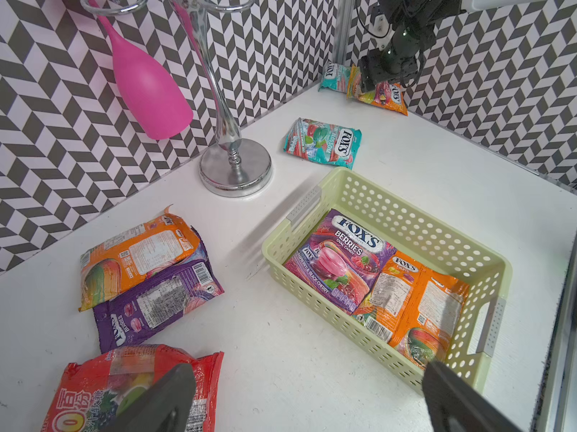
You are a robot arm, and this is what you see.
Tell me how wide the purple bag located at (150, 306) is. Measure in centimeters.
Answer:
7.2 cm
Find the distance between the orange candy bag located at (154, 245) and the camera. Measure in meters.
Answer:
0.364 m
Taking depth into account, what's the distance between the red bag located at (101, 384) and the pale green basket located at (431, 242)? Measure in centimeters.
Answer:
46.7 cm
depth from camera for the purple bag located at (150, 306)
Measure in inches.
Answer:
13.4 in
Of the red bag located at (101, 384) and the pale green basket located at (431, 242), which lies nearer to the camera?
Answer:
The red bag
